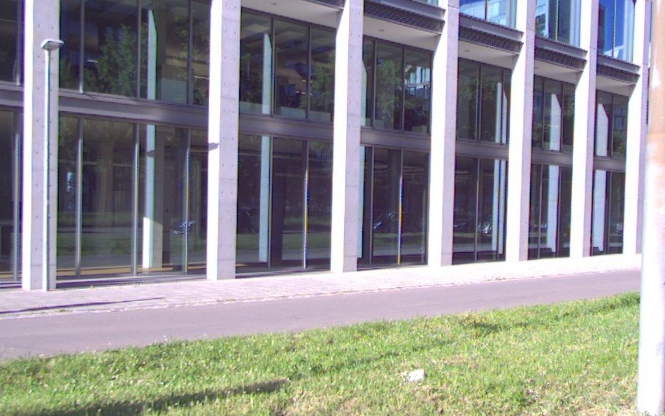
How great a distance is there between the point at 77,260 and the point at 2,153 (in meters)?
4.36

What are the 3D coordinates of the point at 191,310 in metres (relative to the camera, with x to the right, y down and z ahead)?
(-2.28, 1.60, 11.15)

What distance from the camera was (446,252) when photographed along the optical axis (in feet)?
67.5

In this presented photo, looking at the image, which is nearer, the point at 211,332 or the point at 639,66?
the point at 211,332

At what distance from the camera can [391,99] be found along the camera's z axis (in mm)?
34373

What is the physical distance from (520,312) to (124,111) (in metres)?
10.1

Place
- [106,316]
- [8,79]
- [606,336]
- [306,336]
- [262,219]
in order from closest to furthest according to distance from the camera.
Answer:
1. [606,336]
2. [306,336]
3. [106,316]
4. [8,79]
5. [262,219]

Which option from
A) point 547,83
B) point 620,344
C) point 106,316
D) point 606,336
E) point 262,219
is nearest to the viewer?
point 620,344

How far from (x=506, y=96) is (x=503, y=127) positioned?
326 centimetres

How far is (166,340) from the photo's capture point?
28.1 feet

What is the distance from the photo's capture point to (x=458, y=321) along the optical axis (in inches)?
409

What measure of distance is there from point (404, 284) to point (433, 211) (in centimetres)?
563

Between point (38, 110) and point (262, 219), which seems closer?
point (38, 110)

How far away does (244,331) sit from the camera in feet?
31.1

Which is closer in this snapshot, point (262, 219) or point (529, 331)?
point (529, 331)

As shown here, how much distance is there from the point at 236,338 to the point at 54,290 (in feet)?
18.6

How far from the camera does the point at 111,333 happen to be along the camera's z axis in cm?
907

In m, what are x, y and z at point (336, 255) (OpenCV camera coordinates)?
(0.12, 1.22, 18.39)

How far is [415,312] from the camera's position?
38.8 ft

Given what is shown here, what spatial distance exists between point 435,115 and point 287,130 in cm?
462

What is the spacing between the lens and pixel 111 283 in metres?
14.2

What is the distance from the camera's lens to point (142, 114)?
16563 millimetres

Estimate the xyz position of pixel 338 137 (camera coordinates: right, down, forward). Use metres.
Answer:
(0.16, -1.78, 18.40)
